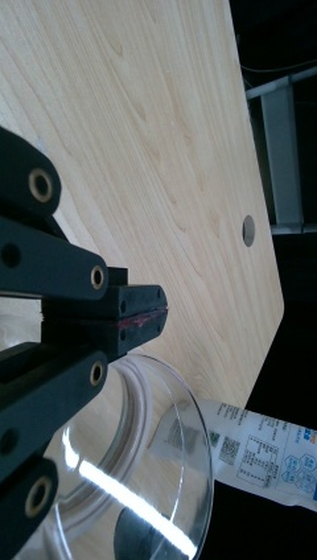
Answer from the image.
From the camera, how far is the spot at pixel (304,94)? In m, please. 1.332 m
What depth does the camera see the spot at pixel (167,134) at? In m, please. 0.285 m
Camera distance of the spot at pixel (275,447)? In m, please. 0.259 m
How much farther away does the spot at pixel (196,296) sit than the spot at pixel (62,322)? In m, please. 0.263 m
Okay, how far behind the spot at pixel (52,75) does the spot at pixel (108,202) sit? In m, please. 0.043 m
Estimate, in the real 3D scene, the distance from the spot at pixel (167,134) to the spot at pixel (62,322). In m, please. 0.260 m
